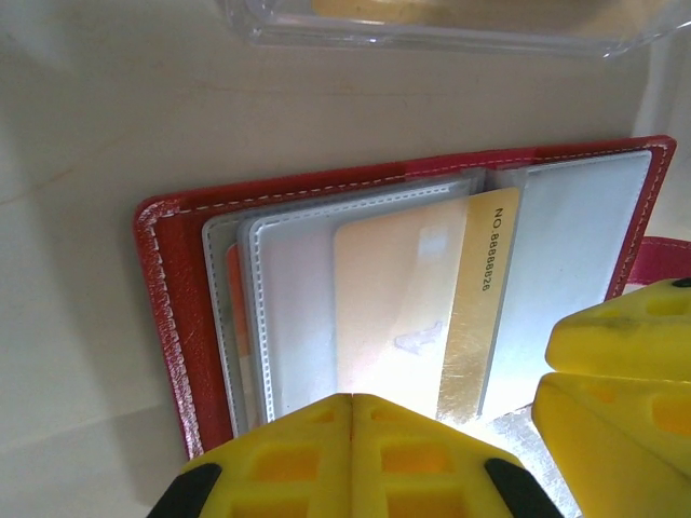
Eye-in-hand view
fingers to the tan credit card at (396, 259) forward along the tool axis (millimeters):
19
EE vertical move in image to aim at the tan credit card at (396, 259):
up
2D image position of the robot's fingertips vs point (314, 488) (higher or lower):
higher
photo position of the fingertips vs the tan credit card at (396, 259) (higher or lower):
lower
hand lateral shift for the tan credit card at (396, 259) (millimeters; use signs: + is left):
-10
